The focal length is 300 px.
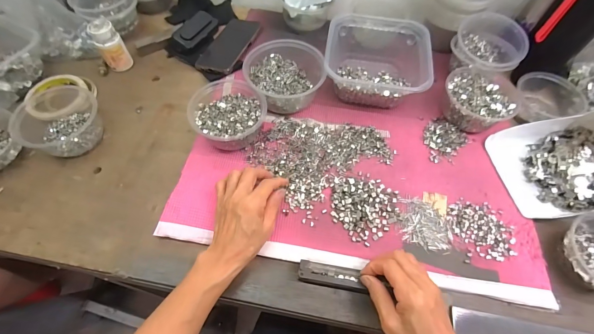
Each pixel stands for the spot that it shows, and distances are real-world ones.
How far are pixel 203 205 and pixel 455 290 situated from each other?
35.7 centimetres

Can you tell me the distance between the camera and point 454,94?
0.477 meters

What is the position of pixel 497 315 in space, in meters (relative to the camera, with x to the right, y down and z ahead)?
(0.253, 0.187, 0.373)

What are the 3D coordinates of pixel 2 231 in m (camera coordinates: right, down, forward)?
(-0.404, 0.089, 0.405)

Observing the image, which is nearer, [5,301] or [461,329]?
[461,329]

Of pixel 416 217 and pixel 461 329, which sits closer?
pixel 461 329

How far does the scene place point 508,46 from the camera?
52.9 centimetres

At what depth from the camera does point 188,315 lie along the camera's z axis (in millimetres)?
322

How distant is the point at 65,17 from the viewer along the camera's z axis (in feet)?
1.737

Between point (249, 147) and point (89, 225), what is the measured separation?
252 mm

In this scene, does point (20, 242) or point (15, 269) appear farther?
point (15, 269)

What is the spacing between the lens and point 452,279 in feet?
1.258

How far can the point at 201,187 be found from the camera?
439 millimetres

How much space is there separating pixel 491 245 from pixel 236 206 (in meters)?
0.347

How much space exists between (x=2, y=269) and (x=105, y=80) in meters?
0.408

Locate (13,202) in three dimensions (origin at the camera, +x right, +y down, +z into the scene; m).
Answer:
(-0.408, 0.051, 0.425)

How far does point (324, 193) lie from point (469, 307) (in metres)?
0.237

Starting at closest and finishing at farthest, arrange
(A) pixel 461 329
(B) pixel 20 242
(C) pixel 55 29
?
1. (A) pixel 461 329
2. (B) pixel 20 242
3. (C) pixel 55 29

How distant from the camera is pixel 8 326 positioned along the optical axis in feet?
1.915

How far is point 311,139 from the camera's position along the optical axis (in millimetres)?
486

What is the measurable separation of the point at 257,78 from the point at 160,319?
0.365 m

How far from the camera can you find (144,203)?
17.14 inches

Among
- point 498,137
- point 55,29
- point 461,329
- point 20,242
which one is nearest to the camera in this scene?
point 461,329
